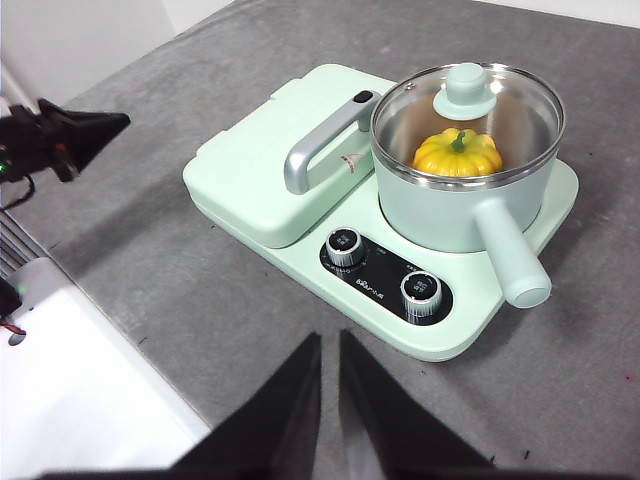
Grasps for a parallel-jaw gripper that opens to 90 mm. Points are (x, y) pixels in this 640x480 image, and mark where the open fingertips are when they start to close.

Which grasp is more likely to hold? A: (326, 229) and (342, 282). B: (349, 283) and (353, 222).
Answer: A

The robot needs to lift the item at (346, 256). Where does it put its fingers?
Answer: [[322, 246], [365, 263]]

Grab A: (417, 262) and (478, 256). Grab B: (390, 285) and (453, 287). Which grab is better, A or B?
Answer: B

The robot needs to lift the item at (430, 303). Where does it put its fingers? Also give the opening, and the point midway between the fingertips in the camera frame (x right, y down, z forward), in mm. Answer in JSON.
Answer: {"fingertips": [[389, 295], [455, 296]], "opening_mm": 54, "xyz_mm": [79, 48, 377]}

